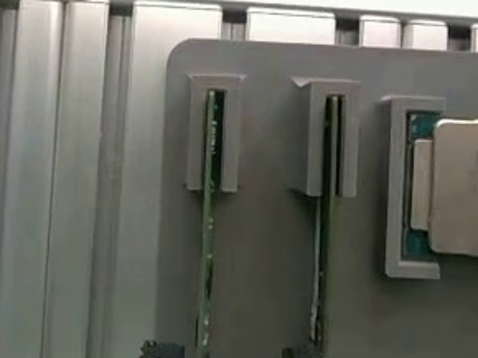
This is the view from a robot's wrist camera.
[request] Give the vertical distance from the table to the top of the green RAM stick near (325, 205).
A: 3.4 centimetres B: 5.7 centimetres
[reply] A: 3.4 centimetres
